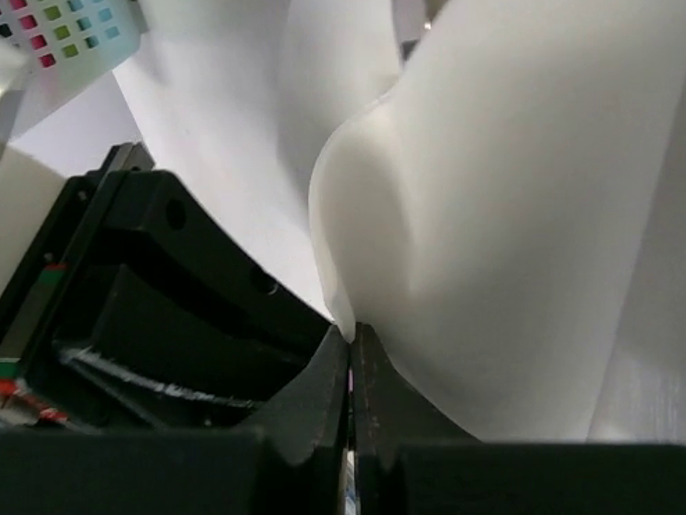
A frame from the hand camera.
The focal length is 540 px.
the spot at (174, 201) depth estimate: 141 mm
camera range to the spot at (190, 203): 145 mm
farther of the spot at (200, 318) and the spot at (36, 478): the spot at (200, 318)
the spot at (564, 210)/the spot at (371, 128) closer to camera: the spot at (564, 210)
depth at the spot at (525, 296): 120 mm
